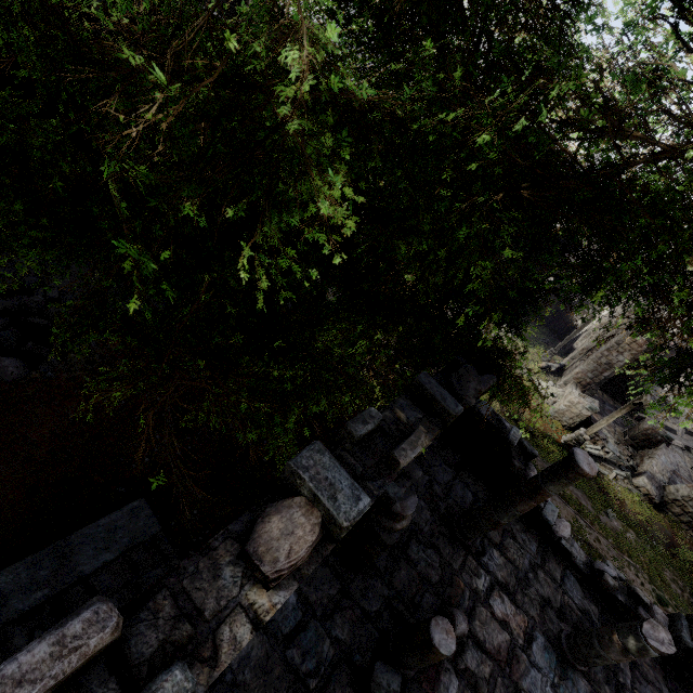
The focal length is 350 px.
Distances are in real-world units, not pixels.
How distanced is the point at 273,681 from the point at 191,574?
501cm

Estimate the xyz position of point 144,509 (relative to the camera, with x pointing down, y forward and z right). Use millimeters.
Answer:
(3110, 6613, -3854)

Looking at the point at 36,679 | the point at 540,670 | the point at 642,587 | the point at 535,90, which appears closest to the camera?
the point at 36,679

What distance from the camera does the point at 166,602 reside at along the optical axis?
2297 mm

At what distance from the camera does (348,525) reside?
2.96 m

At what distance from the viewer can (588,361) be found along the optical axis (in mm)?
22734

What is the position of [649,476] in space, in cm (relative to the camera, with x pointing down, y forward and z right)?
(700, 1858, 1623)

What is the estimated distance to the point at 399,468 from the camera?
3.93 m

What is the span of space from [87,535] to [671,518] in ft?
84.1

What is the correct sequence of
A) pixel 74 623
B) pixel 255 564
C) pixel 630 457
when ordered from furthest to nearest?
pixel 630 457
pixel 255 564
pixel 74 623

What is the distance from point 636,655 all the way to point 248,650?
7.95 meters

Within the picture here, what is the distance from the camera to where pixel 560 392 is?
22.3m

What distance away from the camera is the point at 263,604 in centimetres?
254

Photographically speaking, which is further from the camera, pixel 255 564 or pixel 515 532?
pixel 515 532

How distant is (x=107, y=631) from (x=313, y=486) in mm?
1598

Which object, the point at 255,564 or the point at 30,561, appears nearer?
the point at 255,564

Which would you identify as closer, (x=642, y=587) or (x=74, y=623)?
(x=74, y=623)

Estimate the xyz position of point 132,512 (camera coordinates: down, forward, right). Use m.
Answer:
(3.11, 6.49, -4.01)

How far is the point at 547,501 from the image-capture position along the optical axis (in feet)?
35.2

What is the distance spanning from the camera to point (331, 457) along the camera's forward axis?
3420 millimetres

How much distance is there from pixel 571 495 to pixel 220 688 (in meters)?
16.1

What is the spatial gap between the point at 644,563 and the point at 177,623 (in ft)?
65.7

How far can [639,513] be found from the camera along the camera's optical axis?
17.3m
